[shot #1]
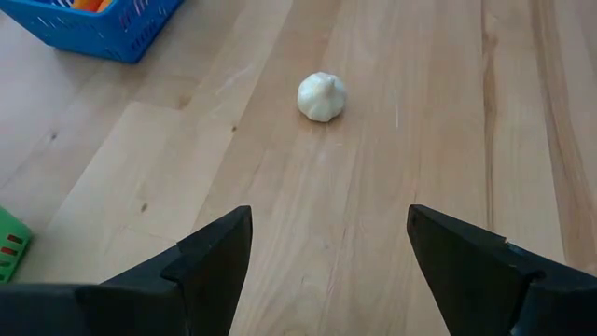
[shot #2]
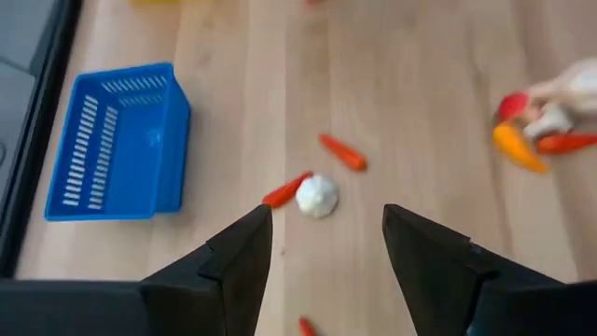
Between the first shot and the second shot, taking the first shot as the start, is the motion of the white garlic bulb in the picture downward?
yes

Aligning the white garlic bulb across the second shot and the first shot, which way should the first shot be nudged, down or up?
down

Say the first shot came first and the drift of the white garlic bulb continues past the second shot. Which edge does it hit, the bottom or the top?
the bottom

